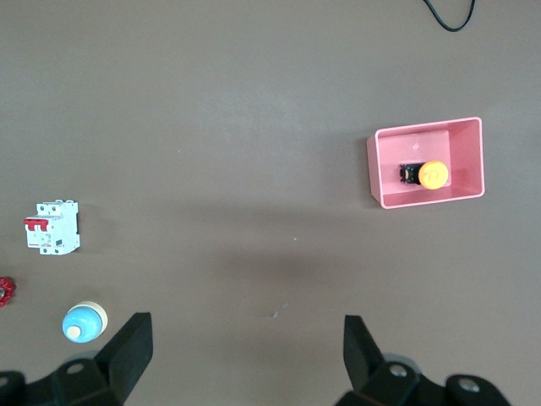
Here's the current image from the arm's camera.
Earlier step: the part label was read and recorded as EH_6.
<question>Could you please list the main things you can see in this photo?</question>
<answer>Pink tray, yellow-topped button, white-and-red switch device, blue-and-white round object, red item, dark cable, black gripper</answer>
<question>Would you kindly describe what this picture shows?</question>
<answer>A black gripper is seen from above a plain grey surface holding a few small electrical-looking parts, with one of them inside a pink container.</answer>
<question>Compare the yellow button at (434,174) with point (313,365): which one is closer to the camera?</question>
<answer>The yellow button at (434,174), I think.</answer>
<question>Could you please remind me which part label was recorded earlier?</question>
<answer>EH_6</answer>
<question>How much distance separates the camera from point (264,156) in centimeters?</question>
<answer>It's about 51.1cm away.</answer>
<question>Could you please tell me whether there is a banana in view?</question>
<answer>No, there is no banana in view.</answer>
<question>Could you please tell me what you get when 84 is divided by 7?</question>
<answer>12</answer>
<question>what depth is point (456,342) at
(Unit: centimeters)</question>
<answer>55.1cm or so.</answer>
<question>Between point (442,216) and the yellow button at (434,174), what's the distance in centimeters?</question>
<answer>About 12.5cm, straight-line.</answer>
